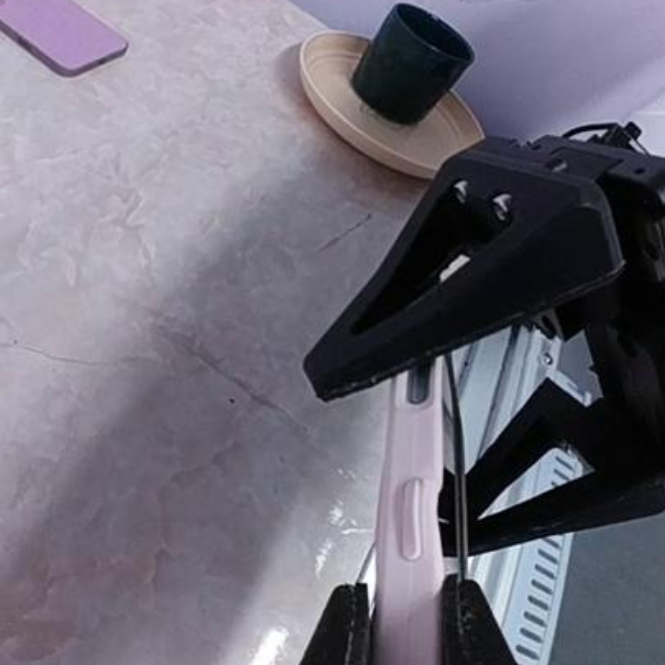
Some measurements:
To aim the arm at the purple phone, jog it 25 cm to the left and 13 cm up.
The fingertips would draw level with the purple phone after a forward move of 34 cm.
